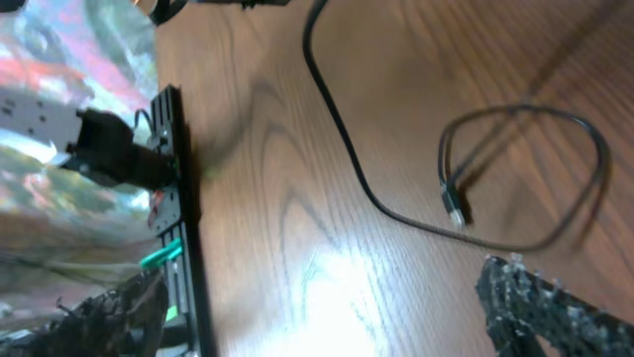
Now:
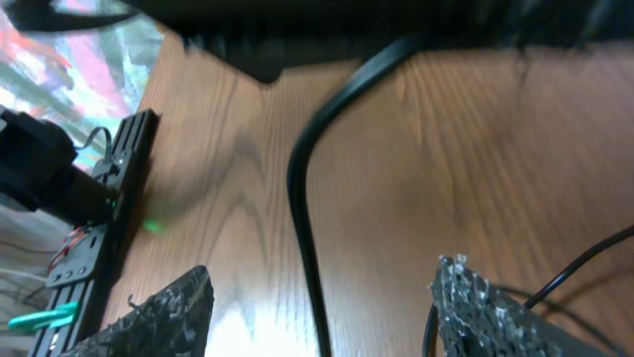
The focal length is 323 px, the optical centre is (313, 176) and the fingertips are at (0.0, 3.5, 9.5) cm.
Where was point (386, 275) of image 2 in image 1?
[400, 136]
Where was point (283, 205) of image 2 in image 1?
[306, 117]
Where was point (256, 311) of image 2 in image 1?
[310, 197]
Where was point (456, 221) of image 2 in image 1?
[446, 76]
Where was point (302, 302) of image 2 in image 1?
[342, 180]
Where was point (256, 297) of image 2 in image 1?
[307, 189]
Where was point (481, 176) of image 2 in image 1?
[461, 33]
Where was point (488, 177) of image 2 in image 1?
[466, 31]
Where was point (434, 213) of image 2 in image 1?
[427, 77]
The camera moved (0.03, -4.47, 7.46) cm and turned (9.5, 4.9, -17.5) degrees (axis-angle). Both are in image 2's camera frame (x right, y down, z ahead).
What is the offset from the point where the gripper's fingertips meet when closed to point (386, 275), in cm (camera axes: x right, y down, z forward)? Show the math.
Match in image 1: (400, 136)
Lens distortion: small
Corrected for the turn = (400, 136) rotated by (-9.5, -4.9, 17.5) degrees = (371, 213)
Disparity in y = 213 - 275 = -62 px
Pixels from centre = 213 - 176 = 37 px
Depth = (focal length * move down - pixels from centre * move ahead) / disparity = (323 * (-4.47) - 37 * 7.46) / (-62) = (-1443.81 - 276.02) / (-62) = -1719.83 / (-62) = 27.7 cm
Right of the camera = (x - centre x) * depth / focal length = (386 - 313) * 27.7 / 323 = 6.3 cm
Down from the camera = (y - centre y) * depth / focal length = (275 - 176) * 27.7 / 323 = 8.5 cm
From the fingertips = (right, down, depth) - fingertips = (6.3, 8.5, 27.7) - (0.0, 3.5, 9.5) = (6.3, 5.0, 18.2) cm
Is that point where the fingertips would close? no
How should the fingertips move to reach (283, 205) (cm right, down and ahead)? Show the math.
Match in image 1: (306, 117)
Lens distortion: small
Corrected for the turn = (306, 117) rotated by (-9.5, -4.9, 17.5) degrees = (289, 167)
Disparity in y = 167 - 205 = -38 px
Pixels from centre = 167 - 176 = -9 px
Depth = (focal length * move down - pixels from centre * move ahead) / disparity = (323 * (-4.47) - (-9) * 7.46) / (-38) = (-1443.81 - (-67.14)) / (-38) = -1376.67 / (-38) = 36.2 cm
Right of the camera = (x - centre x) * depth / focal length = (283 - 313) * 36.2 / 323 = -3.4 cm
Down from the camera = (y - centre y) * depth / focal length = (205 - 176) * 36.2 / 323 = 3.3 cm
From the fingertips = (right, down, depth) - fingertips = (-3.4, 3.3, 36.2) - (0.0, 3.5, 9.5) = (-3.4, -0.2, 26.7) cm
Is that point where the fingertips would close? no
